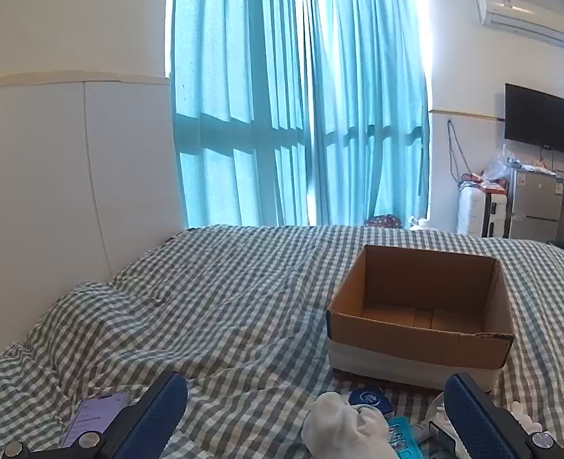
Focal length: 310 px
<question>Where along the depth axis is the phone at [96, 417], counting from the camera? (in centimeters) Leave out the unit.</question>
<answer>27.5</answer>
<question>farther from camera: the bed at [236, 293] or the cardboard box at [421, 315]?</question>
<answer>bed</answer>
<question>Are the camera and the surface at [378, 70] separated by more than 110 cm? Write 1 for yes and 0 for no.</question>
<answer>1</answer>
